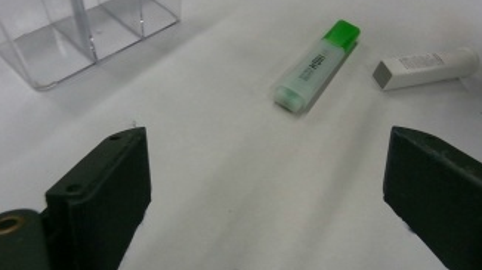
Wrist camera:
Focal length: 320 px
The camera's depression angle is 54 deg.
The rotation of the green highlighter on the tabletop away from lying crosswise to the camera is 55 deg.
